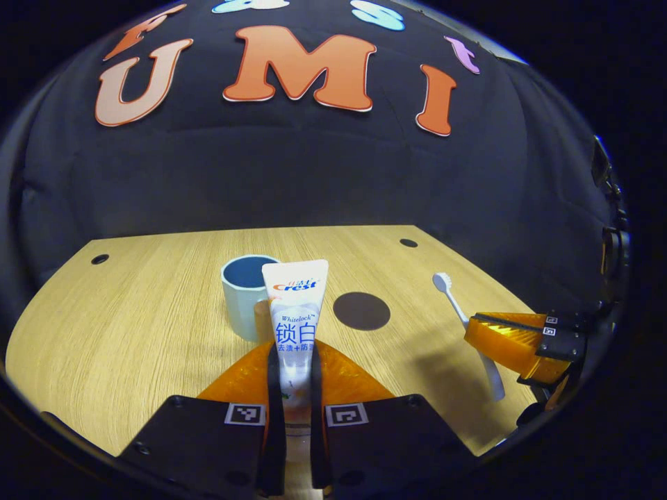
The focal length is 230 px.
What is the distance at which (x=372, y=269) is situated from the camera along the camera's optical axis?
20.17 inches

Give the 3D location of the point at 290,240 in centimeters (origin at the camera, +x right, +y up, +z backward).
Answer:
(-11.7, 2.9, -59.3)

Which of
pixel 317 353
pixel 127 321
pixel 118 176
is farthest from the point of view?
pixel 118 176

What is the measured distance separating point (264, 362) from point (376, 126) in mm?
671

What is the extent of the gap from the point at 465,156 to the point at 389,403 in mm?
963

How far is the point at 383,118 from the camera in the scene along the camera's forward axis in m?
0.534

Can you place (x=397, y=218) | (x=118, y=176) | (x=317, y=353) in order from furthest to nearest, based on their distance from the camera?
(x=397, y=218), (x=118, y=176), (x=317, y=353)

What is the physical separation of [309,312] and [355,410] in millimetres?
68

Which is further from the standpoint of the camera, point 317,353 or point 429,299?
point 429,299

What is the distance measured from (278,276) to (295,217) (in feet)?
1.799

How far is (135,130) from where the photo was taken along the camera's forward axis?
310mm

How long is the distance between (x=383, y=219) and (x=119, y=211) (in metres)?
0.869

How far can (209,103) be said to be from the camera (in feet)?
1.185

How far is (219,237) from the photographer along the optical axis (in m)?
0.568

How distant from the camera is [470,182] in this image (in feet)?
2.613

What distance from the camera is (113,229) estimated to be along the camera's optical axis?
0.434m

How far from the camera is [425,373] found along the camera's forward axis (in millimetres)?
264

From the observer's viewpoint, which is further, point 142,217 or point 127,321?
point 142,217

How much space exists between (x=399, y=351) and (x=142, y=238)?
74.1 centimetres

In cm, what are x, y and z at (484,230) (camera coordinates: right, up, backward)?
(70.6, 10.2, -85.1)

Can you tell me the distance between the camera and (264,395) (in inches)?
2.91

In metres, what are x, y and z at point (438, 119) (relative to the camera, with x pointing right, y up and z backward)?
(0.385, 0.499, -0.577)

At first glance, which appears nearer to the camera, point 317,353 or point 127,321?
point 317,353
